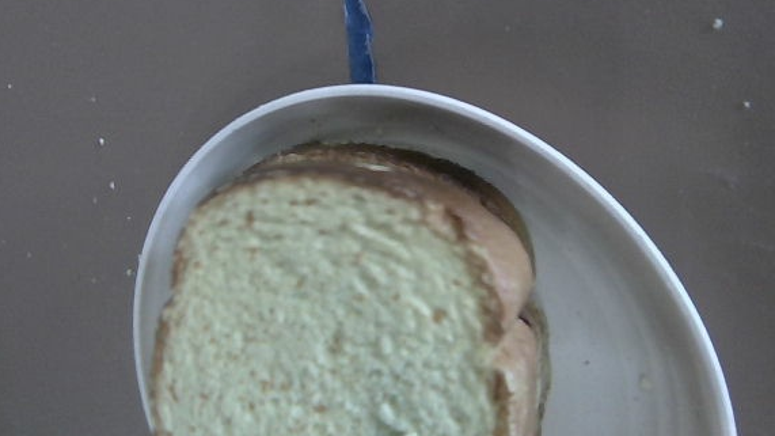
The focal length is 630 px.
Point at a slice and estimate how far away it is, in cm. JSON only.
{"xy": [349, 309], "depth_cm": 15.8}
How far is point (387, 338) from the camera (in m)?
0.15
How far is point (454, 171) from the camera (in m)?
0.18
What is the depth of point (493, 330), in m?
0.15
